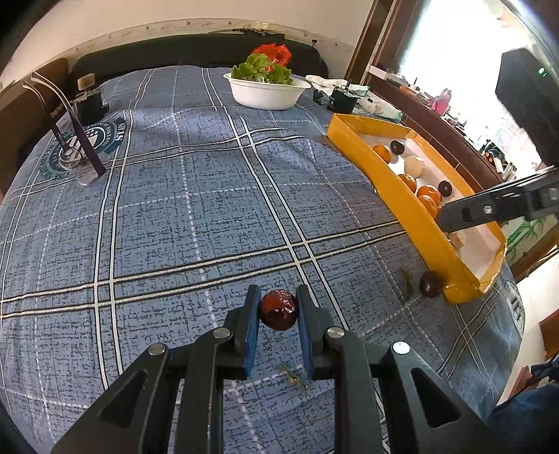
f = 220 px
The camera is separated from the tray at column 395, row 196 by 22.3 cm.
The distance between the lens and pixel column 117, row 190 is 16.4 cm.
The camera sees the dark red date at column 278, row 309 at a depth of 10.1 cm.
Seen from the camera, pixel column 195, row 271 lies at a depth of 14.2 cm.
